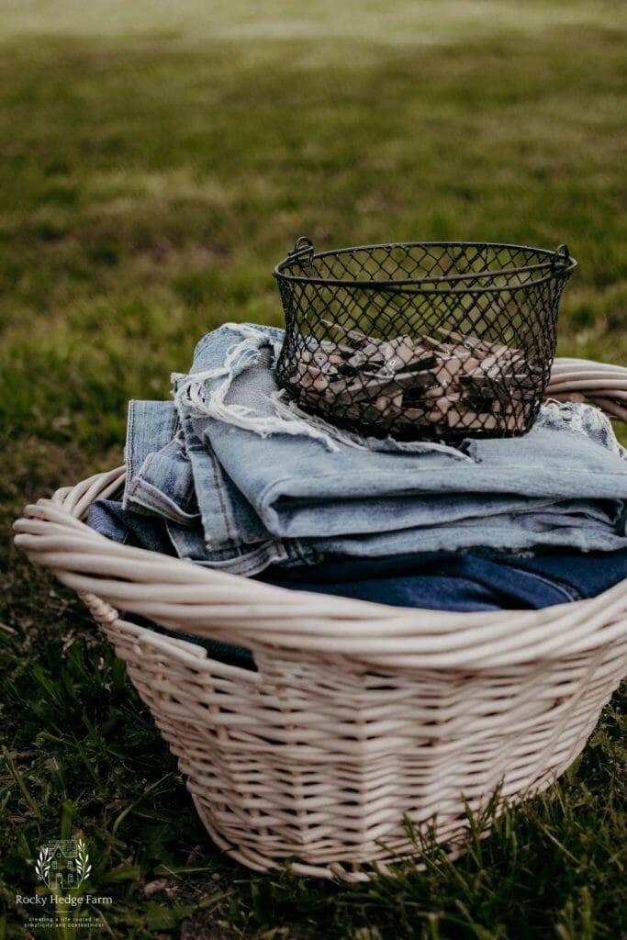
Looking at the picture, what's the actual width of the black wire basket at pixel (420, 336)? Answer in centimetres. about 22.8 centimeters
Along its longest axis, how long is the wire basket rim? Answer in centimetres. about 24.7 centimeters
From where this photo was taken, how far away is the black wire basket at pixel (420, 336)? Answer in centimetres. about 126.4 centimeters
